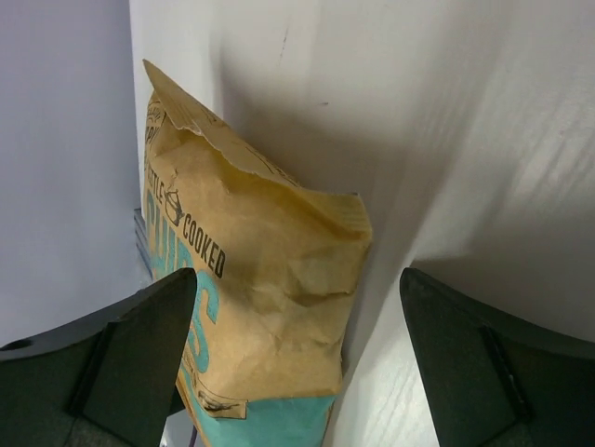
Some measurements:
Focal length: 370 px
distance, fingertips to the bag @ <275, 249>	28 mm.
